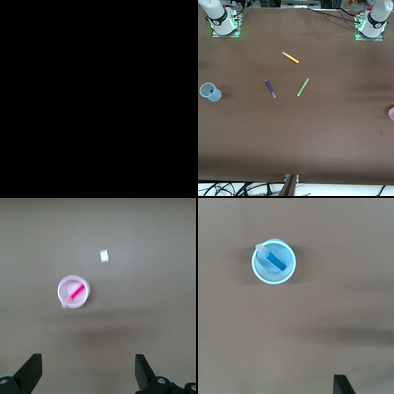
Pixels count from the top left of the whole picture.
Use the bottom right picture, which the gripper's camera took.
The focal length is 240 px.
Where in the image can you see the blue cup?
(274, 262)

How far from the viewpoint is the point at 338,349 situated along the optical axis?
26.08 inches

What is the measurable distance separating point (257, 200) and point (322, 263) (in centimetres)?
21.2

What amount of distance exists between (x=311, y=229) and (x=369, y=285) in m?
0.20

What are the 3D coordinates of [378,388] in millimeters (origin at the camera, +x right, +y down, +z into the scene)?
(237, 268, 706)

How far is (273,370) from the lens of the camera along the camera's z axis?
2.205 feet

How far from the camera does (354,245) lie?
58.0cm

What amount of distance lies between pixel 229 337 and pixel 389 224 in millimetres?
491

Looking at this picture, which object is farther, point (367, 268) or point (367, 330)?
point (367, 330)

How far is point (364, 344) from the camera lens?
0.66m

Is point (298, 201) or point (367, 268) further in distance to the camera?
point (367, 268)

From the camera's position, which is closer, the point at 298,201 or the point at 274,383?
the point at 298,201

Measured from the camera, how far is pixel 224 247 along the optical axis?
0.56 meters

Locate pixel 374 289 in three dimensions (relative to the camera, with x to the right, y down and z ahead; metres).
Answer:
(0.197, -0.017, 0.616)

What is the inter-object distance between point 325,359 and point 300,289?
0.706 ft

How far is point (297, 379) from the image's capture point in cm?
68.4

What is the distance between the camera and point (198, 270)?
1.896 feet

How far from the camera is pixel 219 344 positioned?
64.0cm
